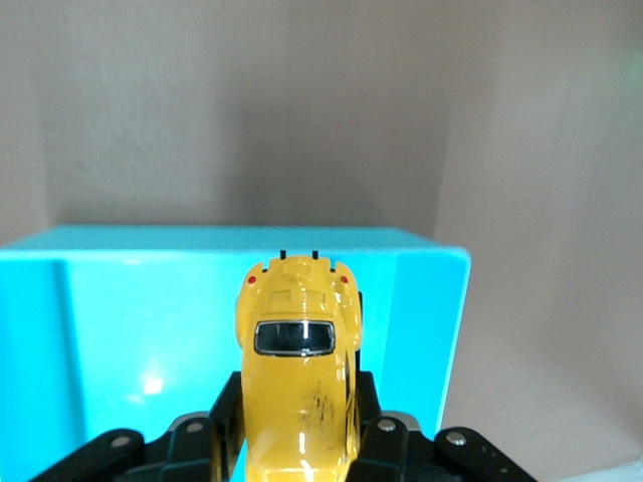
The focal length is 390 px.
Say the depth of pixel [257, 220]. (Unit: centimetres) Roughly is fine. 34 cm
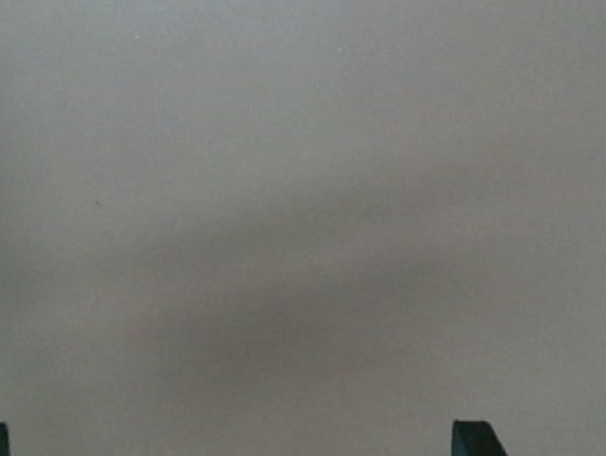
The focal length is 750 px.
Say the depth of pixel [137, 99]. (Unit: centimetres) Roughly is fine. 53 cm
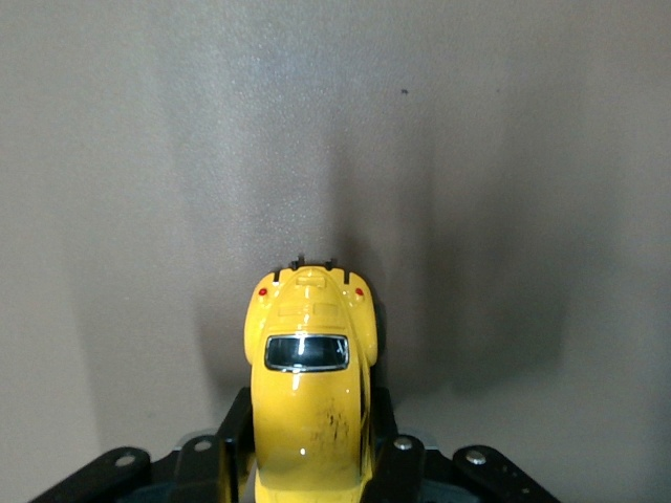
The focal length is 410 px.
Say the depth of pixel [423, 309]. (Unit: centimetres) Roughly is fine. 15 cm
